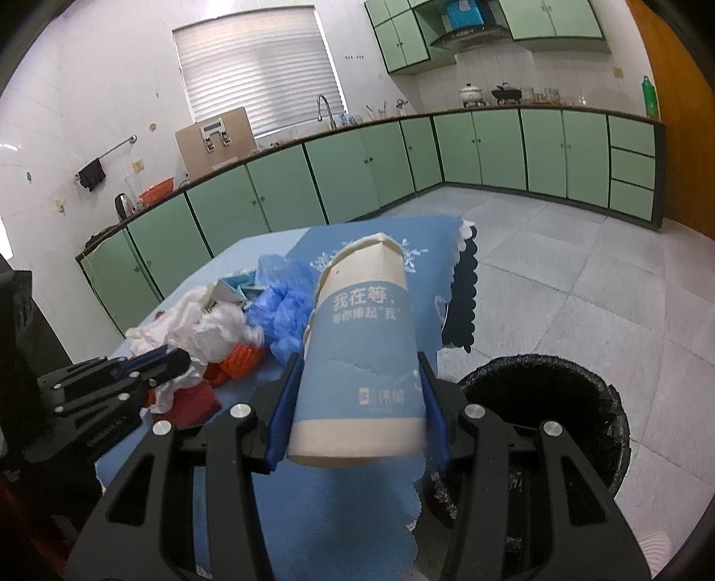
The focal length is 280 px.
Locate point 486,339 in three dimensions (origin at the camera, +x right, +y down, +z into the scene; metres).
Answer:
(0.432, 0.160, 0.851)

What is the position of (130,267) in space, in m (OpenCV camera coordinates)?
(-1.396, -0.157, 1.229)

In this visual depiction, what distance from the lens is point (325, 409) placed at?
0.258 feet

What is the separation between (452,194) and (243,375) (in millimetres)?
2414

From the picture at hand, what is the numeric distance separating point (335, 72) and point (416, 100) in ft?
3.443

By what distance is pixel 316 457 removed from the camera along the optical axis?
0.071 m

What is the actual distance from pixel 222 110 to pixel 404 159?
5.316ft

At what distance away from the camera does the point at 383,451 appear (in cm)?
6.9

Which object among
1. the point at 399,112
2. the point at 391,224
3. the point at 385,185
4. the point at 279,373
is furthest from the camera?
the point at 399,112

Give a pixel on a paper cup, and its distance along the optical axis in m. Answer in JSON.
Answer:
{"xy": [362, 358], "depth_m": 0.088}

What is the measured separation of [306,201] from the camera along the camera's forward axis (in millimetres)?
1842

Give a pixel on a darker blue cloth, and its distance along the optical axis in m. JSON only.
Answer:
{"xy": [429, 242], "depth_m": 0.410}

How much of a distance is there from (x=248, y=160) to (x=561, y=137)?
217.0 centimetres

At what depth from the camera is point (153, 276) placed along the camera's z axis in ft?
4.370

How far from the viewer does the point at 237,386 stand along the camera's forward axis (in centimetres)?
25.1

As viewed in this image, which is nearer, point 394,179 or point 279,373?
point 279,373

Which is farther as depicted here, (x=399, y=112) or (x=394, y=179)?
(x=399, y=112)

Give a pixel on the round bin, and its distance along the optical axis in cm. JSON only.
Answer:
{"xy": [581, 402], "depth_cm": 33.2}

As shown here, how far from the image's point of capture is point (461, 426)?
7.0 cm

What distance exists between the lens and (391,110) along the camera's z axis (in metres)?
2.406
